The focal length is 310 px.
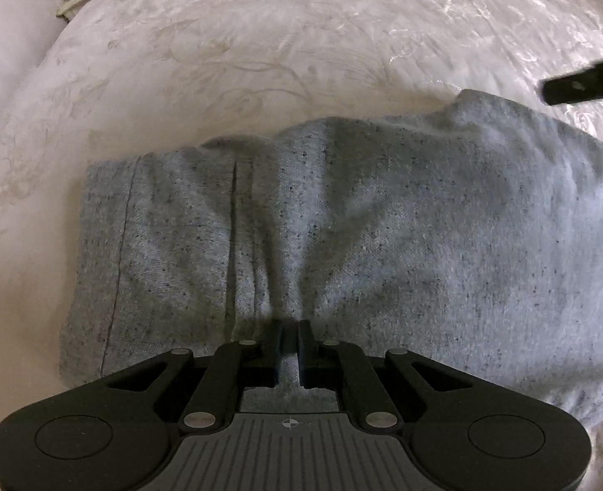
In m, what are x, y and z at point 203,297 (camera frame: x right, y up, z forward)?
(-0.048, -0.025, 0.144)

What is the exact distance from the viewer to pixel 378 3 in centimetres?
25.2

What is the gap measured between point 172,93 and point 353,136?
6.71 inches

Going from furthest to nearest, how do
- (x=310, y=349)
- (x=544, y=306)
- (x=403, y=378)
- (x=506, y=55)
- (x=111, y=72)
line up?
(x=111, y=72) → (x=506, y=55) → (x=544, y=306) → (x=310, y=349) → (x=403, y=378)

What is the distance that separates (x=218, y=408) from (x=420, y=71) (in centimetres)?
26.1

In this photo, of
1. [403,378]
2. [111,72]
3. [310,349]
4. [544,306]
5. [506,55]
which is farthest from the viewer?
[111,72]

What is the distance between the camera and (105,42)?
29.0cm

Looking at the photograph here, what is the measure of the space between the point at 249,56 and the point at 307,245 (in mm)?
194

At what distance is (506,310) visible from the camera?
0.141 meters

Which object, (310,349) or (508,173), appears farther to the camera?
(508,173)

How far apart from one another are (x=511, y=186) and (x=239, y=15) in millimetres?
309

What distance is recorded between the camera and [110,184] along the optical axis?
166 millimetres

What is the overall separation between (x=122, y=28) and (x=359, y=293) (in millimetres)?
456

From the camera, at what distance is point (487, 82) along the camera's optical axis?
204 mm

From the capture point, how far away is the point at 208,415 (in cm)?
5.8

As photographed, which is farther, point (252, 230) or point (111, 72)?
point (111, 72)

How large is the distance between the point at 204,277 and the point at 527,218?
186mm

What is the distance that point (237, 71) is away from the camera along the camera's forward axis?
22.8cm

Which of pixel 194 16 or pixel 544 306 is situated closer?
pixel 544 306

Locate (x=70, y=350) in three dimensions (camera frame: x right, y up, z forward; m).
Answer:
(-0.138, -0.061, 0.139)

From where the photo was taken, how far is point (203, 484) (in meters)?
0.040

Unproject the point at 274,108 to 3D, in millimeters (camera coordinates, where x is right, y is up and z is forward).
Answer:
(-19, 100, 209)

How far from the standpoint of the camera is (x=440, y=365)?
0.083 metres
